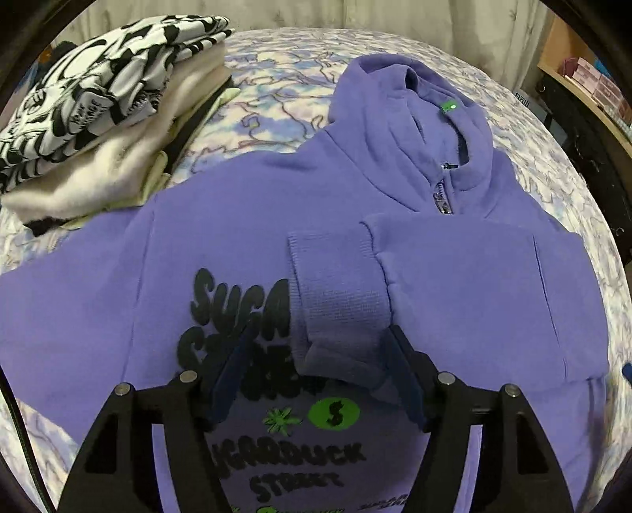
Give the pixel coordinates of a floral bed cover. It may not be in the frame, in which case answer "None".
<277, 90>
Depth of the spot at pixel <302, 367> from the viewer? (in centimetres) Roughly is fine.
Approx. 12 centimetres
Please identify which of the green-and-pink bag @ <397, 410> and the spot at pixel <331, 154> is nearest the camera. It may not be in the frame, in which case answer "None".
None
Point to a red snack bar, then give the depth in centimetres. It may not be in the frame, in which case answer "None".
None
please estimate depth for the purple zip hoodie @ <221, 236>
(in centimetres) Roughly is fine. It may not be in the frame, in which case answer "None".
Approx. 15 centimetres
